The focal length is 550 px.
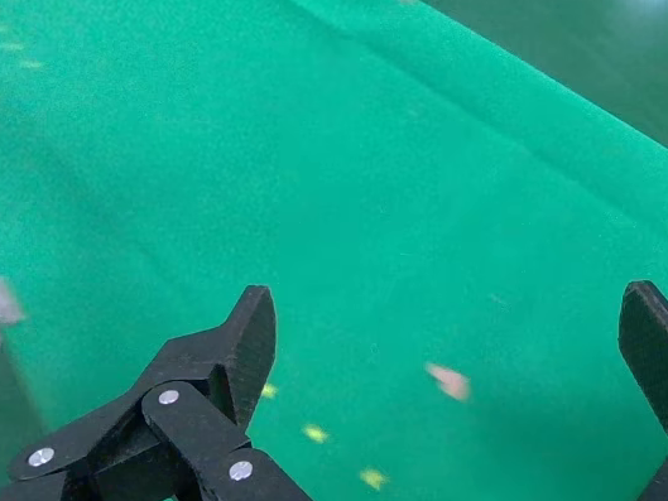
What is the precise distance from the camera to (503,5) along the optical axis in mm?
532

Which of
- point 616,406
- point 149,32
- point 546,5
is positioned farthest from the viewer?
point 149,32

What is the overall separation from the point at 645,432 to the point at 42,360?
1.838 ft

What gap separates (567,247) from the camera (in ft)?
1.37

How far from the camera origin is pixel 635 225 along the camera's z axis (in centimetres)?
40.3

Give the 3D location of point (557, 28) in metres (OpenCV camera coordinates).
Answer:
(0.210, -0.209, 0.498)

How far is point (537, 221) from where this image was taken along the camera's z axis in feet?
1.43

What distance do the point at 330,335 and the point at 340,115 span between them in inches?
8.86

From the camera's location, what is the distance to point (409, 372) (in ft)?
1.42

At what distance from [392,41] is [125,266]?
35.7cm

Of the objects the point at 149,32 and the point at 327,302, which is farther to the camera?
the point at 149,32

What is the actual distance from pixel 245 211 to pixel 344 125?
0.13m

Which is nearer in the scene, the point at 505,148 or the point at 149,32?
the point at 505,148

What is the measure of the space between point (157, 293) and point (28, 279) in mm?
172

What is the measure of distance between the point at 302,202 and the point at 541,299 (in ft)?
0.80

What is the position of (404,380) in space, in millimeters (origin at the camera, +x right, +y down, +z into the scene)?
(57, 103, 431)

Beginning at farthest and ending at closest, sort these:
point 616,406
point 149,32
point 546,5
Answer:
point 149,32
point 546,5
point 616,406

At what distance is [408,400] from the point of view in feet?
1.39

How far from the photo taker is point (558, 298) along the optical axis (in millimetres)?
406

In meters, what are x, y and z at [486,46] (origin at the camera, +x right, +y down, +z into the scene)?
(0.148, -0.198, 0.521)

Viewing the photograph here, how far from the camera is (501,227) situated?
1.465 ft

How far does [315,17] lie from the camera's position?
62.8cm

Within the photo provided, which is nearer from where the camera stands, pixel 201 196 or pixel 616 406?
pixel 616 406
